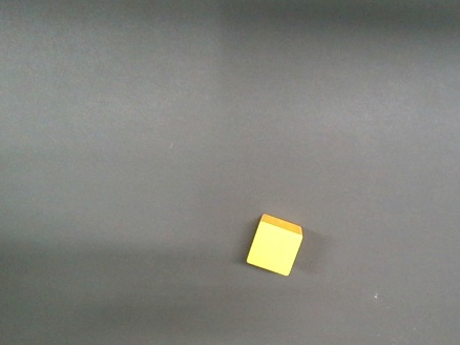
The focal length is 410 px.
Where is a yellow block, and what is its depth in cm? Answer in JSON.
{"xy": [277, 238], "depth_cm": 44.9}
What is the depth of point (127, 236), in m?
0.502
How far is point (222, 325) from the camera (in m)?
0.526
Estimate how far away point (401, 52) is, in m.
0.457
